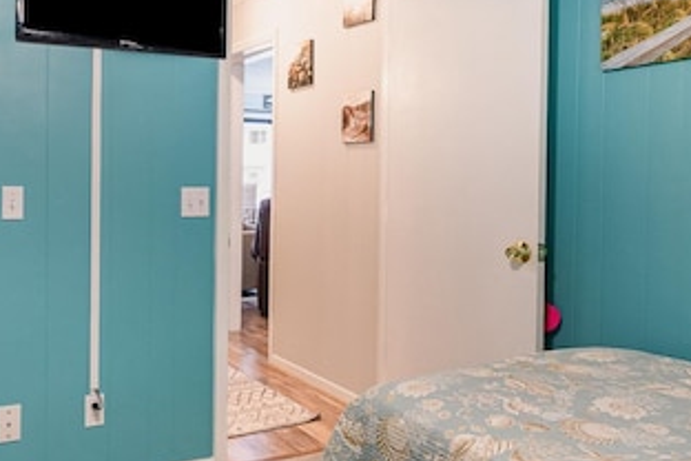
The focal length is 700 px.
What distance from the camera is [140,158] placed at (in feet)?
8.29

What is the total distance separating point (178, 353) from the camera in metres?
2.68

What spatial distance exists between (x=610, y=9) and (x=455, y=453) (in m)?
1.64

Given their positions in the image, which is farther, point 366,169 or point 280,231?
point 280,231

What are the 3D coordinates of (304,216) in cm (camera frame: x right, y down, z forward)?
(-26, -9, 413)

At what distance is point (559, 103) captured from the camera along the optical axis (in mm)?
2603

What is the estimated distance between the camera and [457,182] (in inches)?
109

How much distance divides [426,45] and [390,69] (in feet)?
0.86

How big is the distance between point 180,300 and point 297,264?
62.1 inches

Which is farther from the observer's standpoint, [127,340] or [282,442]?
[282,442]

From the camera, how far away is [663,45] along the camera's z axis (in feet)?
7.43

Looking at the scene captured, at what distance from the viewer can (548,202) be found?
8.76 feet

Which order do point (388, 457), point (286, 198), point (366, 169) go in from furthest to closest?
1. point (286, 198)
2. point (366, 169)
3. point (388, 457)

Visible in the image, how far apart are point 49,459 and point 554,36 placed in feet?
7.72

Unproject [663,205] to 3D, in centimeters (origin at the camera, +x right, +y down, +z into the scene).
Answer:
(95, -8, 230)

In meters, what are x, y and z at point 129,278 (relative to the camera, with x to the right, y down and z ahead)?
(-0.81, 0.18, 2.54)

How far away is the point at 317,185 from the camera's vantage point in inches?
157

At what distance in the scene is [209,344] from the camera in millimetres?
2749

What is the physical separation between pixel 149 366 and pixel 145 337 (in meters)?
0.11

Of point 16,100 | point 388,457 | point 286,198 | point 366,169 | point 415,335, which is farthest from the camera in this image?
point 286,198

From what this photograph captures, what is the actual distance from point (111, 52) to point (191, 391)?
1.33 metres

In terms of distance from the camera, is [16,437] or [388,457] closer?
[388,457]

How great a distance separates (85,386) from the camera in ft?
8.11
